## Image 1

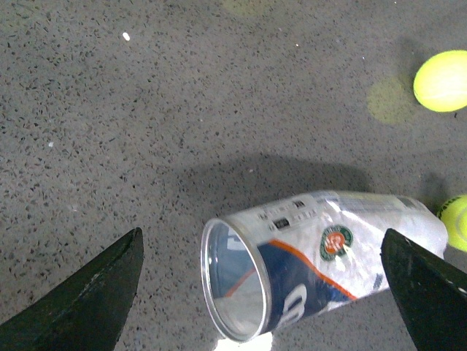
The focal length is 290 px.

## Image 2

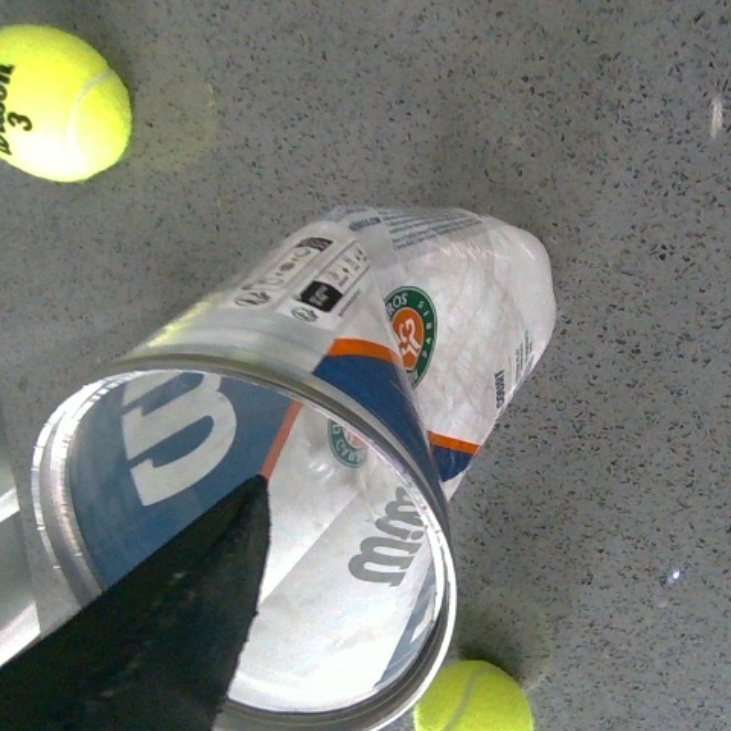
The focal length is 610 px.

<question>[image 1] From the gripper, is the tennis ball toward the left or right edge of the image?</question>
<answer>right</answer>
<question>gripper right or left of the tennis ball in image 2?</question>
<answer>right</answer>
